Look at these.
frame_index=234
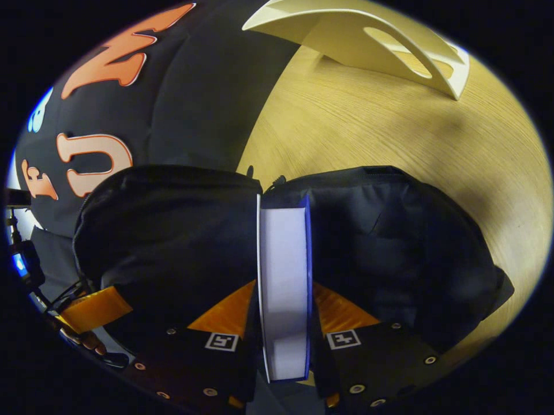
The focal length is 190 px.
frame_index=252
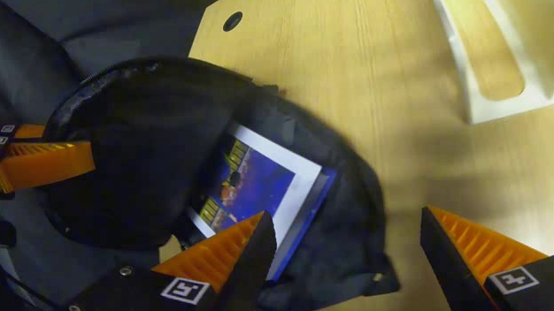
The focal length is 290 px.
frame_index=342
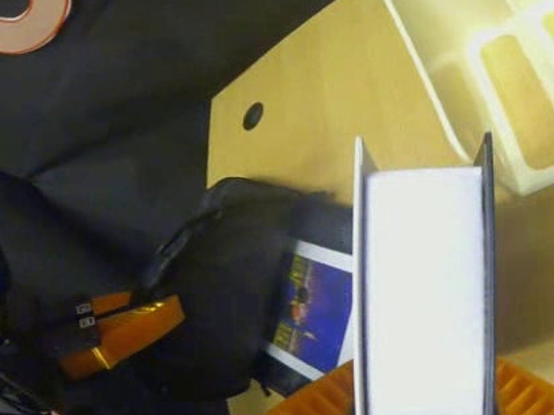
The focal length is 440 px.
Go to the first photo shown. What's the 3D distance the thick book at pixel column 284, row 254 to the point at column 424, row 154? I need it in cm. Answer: ~17.2 cm
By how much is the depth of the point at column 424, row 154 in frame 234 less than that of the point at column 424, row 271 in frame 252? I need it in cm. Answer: 8.8 cm
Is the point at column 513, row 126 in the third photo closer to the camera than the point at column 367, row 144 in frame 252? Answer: nope
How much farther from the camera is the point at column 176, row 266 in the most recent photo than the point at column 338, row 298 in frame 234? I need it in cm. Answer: 28.8 cm
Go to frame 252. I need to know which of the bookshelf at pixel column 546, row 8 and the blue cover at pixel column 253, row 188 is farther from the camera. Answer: the blue cover
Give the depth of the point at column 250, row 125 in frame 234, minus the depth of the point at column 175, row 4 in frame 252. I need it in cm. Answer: -9.6 cm
